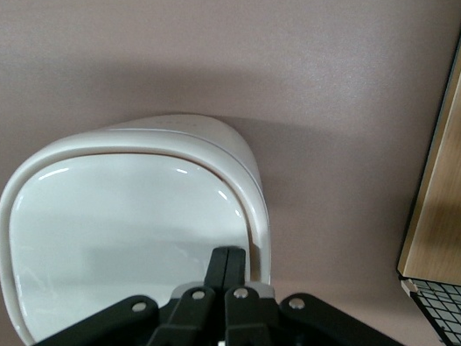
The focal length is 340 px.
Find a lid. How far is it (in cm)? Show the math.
Pixel: (108, 228)
Opposite edges: (11, 261), (237, 197)
Size in pixels = √((237 − 11)² + (261 − 197)²) = 235 px
Actual size ≈ 11.5 cm
Depth = focal length × actual size / size in pixels = 340 × 11.5 / 235 = 16.6 cm
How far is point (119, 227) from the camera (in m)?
0.159
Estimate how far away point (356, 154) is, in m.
0.286
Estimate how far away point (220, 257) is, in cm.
14.3
